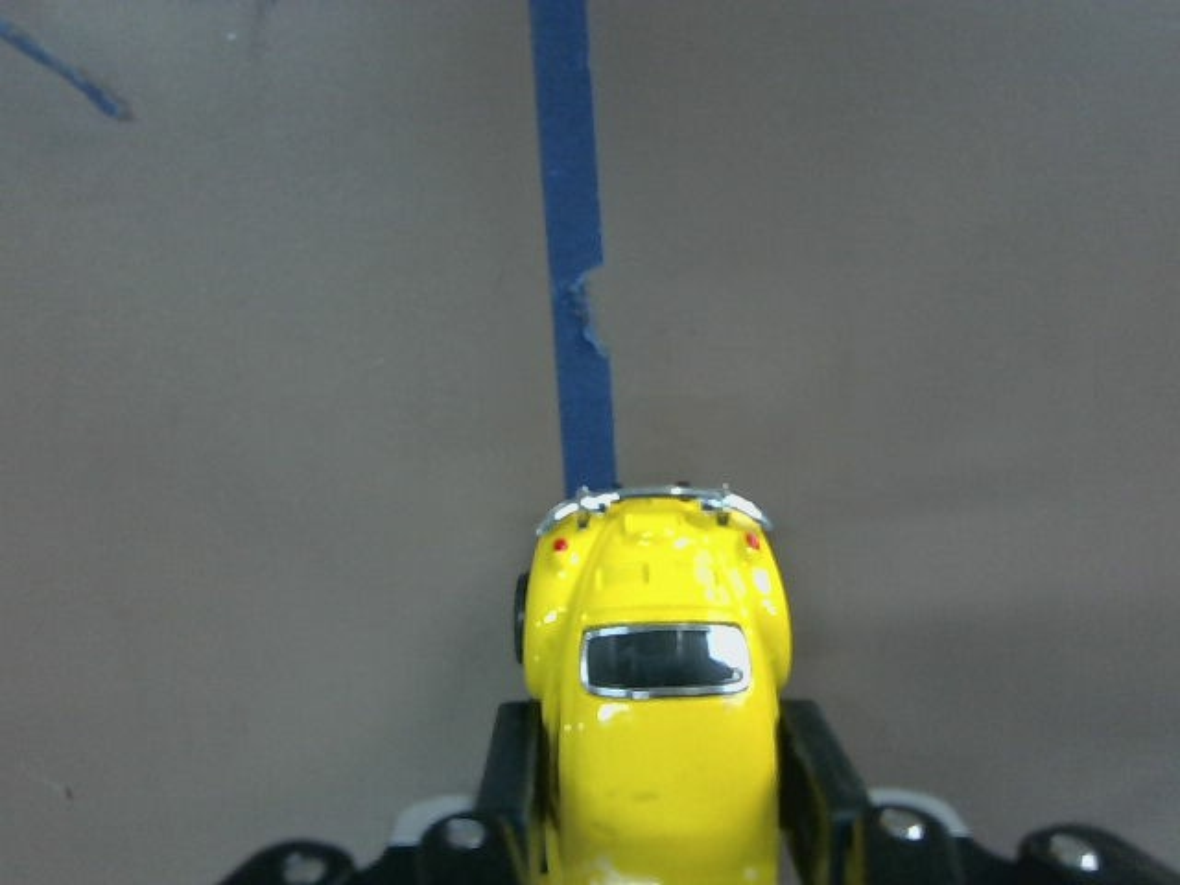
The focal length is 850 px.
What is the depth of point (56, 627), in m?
0.17
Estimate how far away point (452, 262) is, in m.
0.16
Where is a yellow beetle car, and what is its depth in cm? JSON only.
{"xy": [653, 618], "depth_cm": 13.3}
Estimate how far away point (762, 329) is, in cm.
15.8
